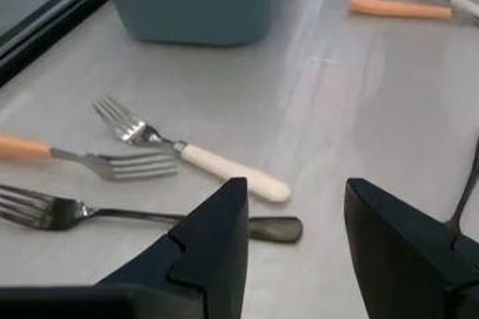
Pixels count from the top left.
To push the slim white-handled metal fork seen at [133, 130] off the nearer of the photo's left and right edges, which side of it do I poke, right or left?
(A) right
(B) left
A
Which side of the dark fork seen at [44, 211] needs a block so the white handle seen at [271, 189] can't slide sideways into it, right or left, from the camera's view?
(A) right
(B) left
A
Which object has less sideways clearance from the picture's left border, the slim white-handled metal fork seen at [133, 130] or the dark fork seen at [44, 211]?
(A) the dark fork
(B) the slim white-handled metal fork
A
